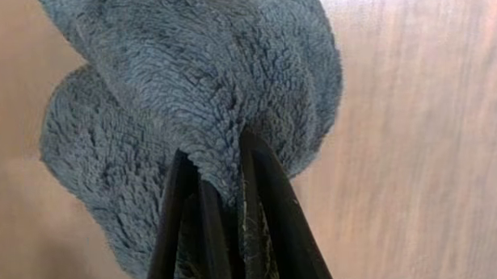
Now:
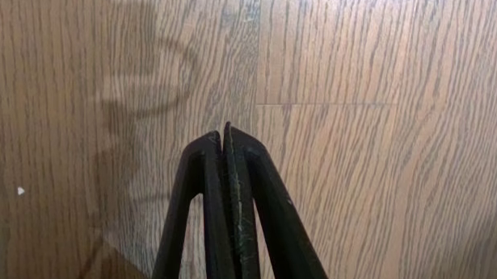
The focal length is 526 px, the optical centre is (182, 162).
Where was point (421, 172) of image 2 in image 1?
out of view
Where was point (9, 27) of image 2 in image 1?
out of view
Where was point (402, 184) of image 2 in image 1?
out of view
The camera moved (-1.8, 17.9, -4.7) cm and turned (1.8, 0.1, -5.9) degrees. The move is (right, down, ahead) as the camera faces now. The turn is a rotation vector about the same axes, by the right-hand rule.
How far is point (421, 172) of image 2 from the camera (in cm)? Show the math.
Match in image 1: out of view, so can't triangulate
Depth by eye ≈ 48.7 cm
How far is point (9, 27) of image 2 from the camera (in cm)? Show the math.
Match in image 1: out of view, so can't triangulate
Depth by eye ≈ 44.5 cm
